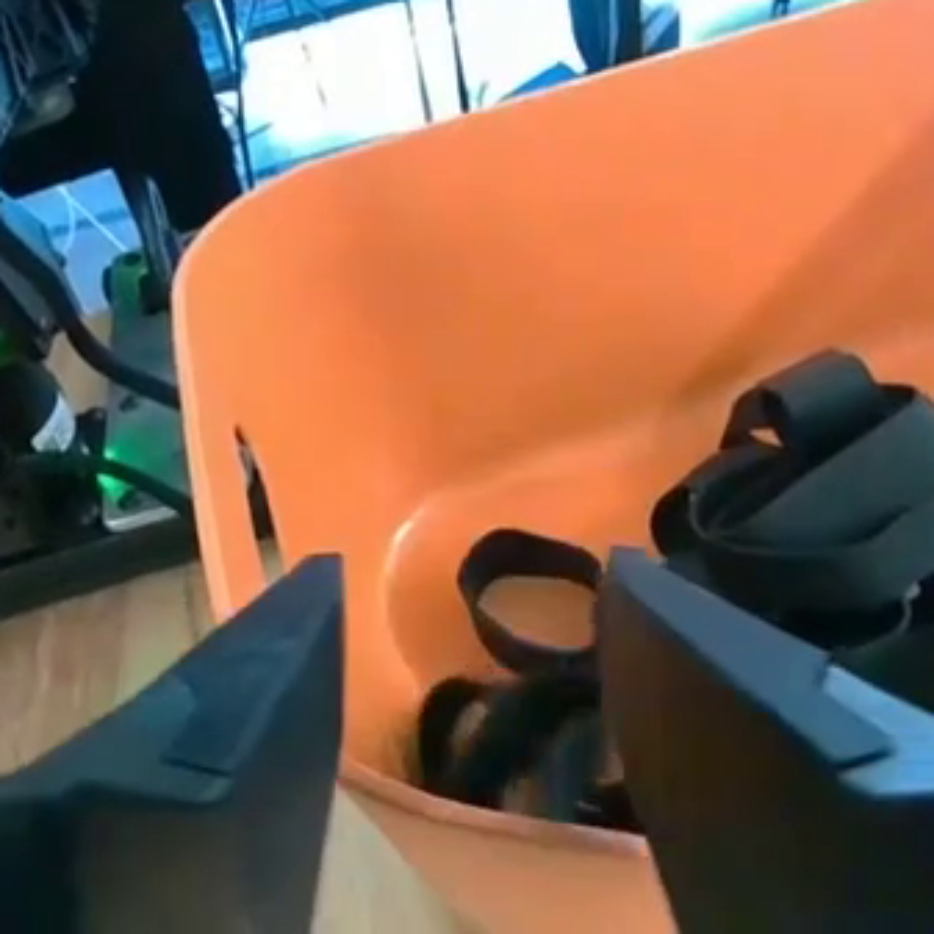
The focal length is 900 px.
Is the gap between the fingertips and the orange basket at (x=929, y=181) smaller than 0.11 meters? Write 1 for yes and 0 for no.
0

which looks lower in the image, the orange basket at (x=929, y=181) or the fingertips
the fingertips

